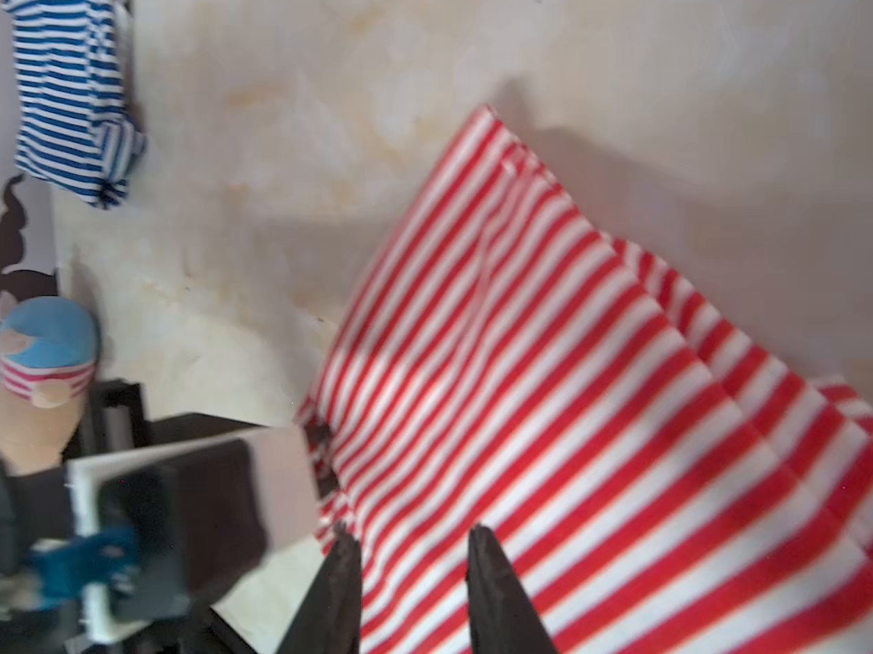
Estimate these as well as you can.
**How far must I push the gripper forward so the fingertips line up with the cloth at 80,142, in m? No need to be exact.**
0.33 metres

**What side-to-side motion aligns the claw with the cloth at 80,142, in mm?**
262 millimetres left

